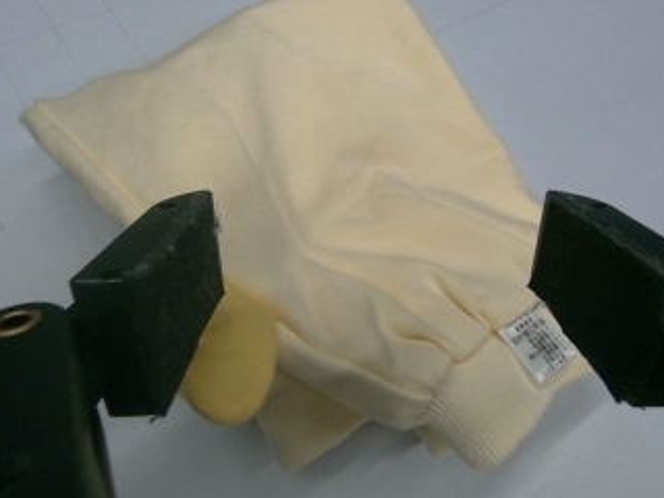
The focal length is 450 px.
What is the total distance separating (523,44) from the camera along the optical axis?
26.7cm

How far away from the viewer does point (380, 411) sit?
0.123 metres

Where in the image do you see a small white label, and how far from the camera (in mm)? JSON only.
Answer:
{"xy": [538, 345], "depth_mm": 141}

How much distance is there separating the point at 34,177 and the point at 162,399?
168mm

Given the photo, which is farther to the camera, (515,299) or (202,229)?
(515,299)

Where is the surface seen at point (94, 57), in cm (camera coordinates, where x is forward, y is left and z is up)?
(23.3, 12.0, 9.7)

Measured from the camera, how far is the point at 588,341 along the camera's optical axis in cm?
8.8

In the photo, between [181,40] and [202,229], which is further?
[181,40]

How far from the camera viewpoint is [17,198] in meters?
0.196

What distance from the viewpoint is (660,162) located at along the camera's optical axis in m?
0.235

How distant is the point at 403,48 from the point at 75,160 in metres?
0.138

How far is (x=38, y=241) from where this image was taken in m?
0.188

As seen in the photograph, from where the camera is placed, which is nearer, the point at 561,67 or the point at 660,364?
the point at 660,364

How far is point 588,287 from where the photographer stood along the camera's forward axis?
0.087 metres

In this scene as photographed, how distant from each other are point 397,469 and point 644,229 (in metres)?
0.121

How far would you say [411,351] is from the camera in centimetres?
12.6

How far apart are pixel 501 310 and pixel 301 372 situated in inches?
2.68

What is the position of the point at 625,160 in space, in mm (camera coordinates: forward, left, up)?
(234, -159, 48)
